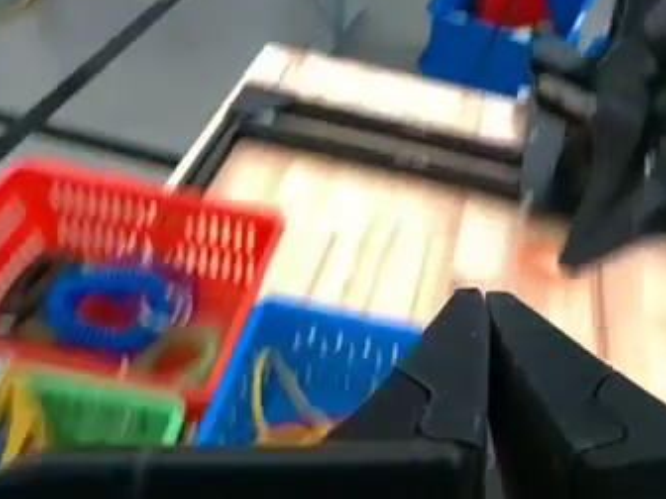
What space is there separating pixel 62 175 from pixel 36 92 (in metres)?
1.950

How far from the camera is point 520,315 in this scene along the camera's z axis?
9.0 cm

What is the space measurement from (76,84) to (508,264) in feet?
6.164

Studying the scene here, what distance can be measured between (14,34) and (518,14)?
1.730 meters

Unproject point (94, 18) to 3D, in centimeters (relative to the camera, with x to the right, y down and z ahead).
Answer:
(-85.0, -83.7, 241.0)

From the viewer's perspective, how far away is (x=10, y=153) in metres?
1.906

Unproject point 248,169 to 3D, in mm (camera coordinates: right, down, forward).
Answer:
(-83, -83, 671)

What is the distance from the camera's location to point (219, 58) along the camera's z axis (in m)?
2.280

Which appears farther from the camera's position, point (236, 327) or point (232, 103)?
point (232, 103)

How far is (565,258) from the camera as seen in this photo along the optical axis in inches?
11.77

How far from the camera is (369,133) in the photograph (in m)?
0.706

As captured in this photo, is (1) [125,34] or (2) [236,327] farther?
(1) [125,34]

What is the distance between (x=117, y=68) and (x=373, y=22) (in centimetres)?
93.2

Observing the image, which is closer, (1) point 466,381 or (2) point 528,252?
(1) point 466,381

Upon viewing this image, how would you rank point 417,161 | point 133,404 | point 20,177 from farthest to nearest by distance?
point 417,161
point 20,177
point 133,404

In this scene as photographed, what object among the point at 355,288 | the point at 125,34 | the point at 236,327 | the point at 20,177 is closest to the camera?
the point at 236,327

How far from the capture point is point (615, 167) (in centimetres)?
29.8

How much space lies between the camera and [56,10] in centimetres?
243.2

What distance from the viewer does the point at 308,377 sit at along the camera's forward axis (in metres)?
0.335

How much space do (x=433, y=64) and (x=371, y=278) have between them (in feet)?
5.165

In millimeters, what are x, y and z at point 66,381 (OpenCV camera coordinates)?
(-108, 54, 286)

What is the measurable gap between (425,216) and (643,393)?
22.71 inches

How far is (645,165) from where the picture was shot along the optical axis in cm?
29.0
